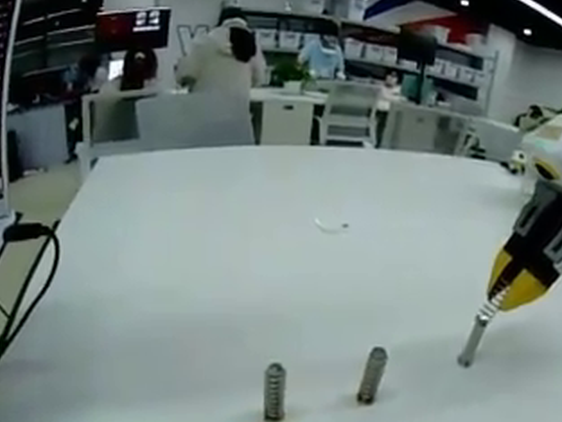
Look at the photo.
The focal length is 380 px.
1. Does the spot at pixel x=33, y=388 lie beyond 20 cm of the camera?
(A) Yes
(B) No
A
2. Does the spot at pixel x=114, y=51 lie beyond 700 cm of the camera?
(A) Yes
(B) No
B
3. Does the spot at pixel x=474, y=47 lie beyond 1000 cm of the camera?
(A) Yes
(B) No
B
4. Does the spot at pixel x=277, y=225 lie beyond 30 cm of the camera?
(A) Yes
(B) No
A
